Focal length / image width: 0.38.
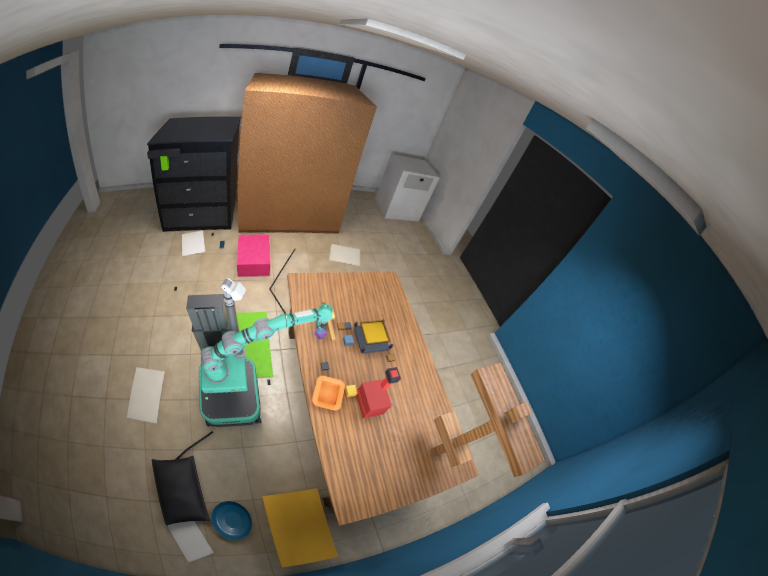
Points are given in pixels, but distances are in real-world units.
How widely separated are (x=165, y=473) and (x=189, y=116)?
14.096 ft

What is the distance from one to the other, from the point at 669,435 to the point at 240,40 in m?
5.755

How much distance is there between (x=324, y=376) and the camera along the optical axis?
1765mm

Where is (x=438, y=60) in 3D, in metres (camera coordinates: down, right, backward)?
(-3.474, 0.832, -3.437)

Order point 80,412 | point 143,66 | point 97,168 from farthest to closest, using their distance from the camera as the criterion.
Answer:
1. point 97,168
2. point 143,66
3. point 80,412

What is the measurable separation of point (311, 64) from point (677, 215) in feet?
14.466

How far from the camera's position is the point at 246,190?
118.71 inches

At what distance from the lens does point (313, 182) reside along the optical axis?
3248 mm

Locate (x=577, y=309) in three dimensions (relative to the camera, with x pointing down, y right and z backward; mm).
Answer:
(217, 1951, -2479)

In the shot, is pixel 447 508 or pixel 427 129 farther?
pixel 427 129

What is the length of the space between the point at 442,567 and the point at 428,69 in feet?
17.835

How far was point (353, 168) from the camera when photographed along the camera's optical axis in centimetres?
326.4

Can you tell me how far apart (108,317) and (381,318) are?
9.453ft

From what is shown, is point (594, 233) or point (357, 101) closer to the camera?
point (594, 233)

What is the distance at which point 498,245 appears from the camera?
3773 millimetres

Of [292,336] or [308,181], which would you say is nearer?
[292,336]

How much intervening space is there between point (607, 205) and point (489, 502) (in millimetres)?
3047

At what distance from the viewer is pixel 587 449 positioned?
2191mm

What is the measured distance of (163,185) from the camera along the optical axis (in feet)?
8.388

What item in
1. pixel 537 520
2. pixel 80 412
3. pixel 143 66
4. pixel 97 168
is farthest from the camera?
pixel 97 168

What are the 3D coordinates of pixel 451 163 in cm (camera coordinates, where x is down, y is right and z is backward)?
(-197.0, 106.8, -423.0)

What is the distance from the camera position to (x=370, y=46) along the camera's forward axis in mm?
3068

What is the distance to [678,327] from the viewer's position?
1488 mm
